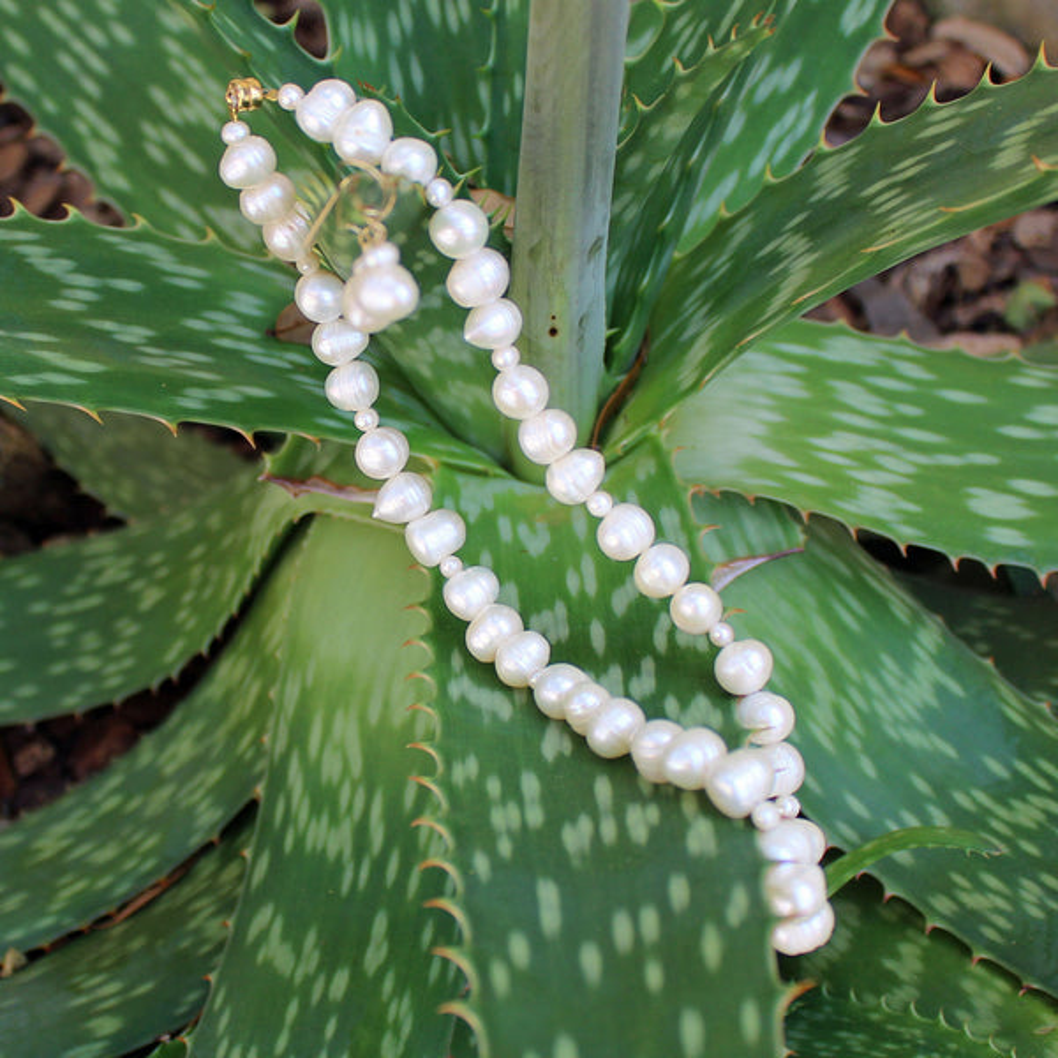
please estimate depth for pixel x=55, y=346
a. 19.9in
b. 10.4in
b
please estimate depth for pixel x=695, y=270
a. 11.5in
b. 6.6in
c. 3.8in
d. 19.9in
a
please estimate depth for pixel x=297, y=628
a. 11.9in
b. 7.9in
a
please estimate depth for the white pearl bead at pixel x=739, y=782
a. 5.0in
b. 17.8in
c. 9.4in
c
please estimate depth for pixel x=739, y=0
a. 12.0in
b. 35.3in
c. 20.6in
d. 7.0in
a
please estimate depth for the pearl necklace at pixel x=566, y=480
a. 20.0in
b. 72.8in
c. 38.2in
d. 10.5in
d
